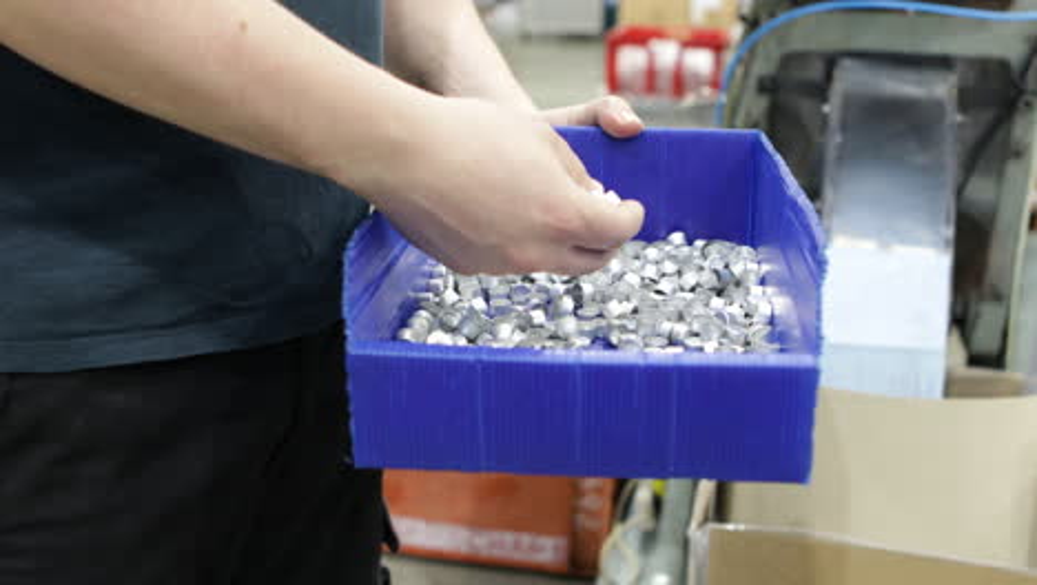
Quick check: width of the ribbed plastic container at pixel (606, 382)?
26.0 centimetres
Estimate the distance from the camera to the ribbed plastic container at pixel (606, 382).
71.2 centimetres
